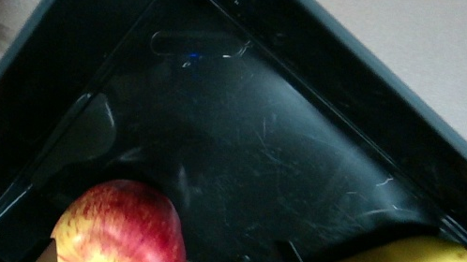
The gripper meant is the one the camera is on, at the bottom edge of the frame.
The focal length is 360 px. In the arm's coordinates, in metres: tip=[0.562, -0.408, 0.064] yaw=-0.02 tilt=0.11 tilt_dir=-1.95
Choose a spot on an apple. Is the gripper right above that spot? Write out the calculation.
Apple: pixel (118, 235)
Where the gripper would land: (165, 249)
Error right in the picture: about -0.020 m
Error up in the picture: about 0.011 m
Picture right, in the arm's axes = (cos(yaw), sin(yaw)) = (cos(-0.02), sin(-0.02)) = (1.000, -0.020)
Picture up, in the arm's axes = (-sin(yaw), cos(yaw)) = (0.020, 1.000)
Move = error right * picture right + error up * picture up = -0.020 * (1.000, -0.020) + 0.011 * (0.020, 1.000) = (-0.020, 0.011) m
Goal = tip + move = (0.562, -0.408) + (-0.020, 0.011) = (0.542, -0.397) m
Length of the move = sqrt((-0.020)^2 + 0.011^2) = 0.023 m
Lined up (within 0.02 m)? 0.023 >= 0.02, so no
